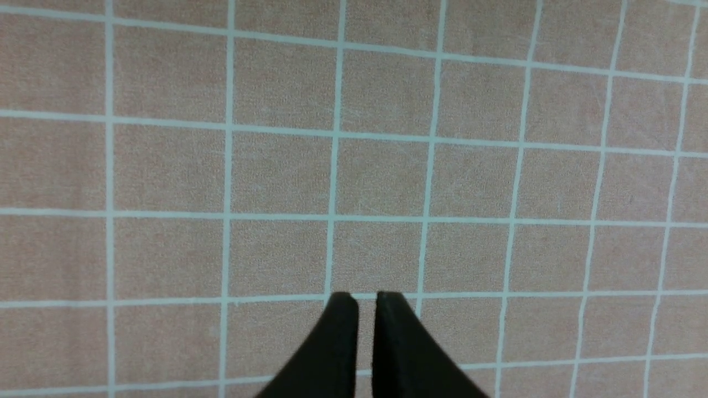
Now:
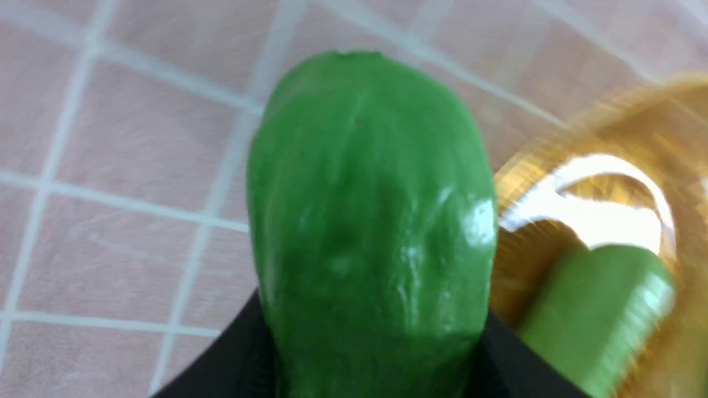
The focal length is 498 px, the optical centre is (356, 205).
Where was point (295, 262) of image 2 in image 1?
moved
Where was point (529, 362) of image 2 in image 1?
on the gripper
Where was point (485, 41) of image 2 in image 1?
out of view
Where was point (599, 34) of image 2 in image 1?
out of view
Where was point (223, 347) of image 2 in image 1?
on the gripper
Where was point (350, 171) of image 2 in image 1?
out of view
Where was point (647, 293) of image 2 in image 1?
out of view
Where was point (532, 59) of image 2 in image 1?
out of view
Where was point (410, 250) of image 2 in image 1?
out of view
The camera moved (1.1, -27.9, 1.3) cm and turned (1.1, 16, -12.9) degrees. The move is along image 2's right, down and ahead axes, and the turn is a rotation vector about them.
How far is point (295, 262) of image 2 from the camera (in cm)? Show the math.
Same point in image 1: it moved, so can't triangulate
Depth ≈ 8.2 cm
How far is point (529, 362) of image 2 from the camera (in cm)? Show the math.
Same point in image 1: it moves with the camera, so can't triangulate
Depth ≈ 8.4 cm
